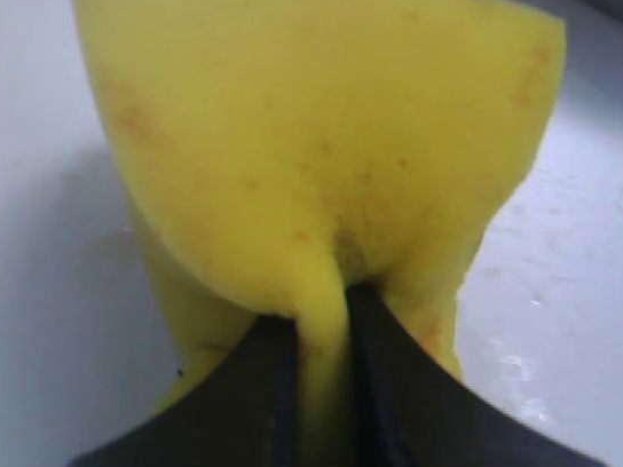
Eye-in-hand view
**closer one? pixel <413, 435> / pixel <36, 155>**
Pixel <413, 435>.

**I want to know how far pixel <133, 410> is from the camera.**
0.155 metres.

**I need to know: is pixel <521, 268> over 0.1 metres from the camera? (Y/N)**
Y.

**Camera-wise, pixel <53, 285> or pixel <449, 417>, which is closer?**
Pixel <449, 417>.

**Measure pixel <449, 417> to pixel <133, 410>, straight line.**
0.109 metres.

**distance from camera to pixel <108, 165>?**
0.172 metres.

